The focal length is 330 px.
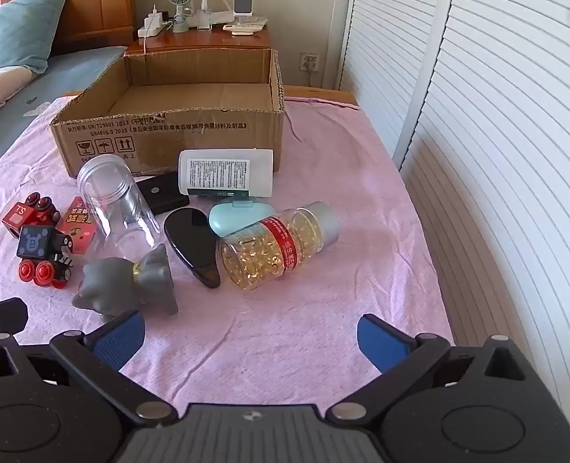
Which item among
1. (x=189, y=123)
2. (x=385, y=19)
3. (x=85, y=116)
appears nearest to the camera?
(x=189, y=123)

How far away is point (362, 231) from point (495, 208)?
27.8cm

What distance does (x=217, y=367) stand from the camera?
212mm

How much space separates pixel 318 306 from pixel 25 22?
4.128 ft

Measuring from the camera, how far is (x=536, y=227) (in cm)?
34.4

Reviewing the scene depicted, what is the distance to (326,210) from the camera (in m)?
0.28

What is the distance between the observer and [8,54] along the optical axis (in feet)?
2.23

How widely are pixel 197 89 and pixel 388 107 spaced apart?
2.026 ft

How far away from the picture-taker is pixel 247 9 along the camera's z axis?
0.97m

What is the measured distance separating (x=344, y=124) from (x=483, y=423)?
45.8 centimetres

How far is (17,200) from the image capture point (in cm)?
30.2

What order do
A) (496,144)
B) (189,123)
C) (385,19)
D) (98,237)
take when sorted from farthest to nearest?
(385,19) > (496,144) > (189,123) > (98,237)

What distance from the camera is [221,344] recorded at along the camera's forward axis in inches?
8.83

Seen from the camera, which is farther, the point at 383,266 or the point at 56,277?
the point at 383,266

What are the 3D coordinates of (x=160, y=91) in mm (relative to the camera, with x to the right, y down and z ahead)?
(-198, -231, 476)

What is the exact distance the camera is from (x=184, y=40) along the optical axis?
36.87 inches

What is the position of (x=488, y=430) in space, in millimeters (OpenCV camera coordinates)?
(39, 36, 44)

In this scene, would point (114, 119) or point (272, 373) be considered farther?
point (114, 119)

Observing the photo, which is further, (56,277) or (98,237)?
(98,237)

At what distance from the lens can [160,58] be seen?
0.46 meters

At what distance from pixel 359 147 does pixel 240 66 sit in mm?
243

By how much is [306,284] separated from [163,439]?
0.23 m

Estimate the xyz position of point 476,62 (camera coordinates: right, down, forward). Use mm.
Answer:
(329, -280, 433)
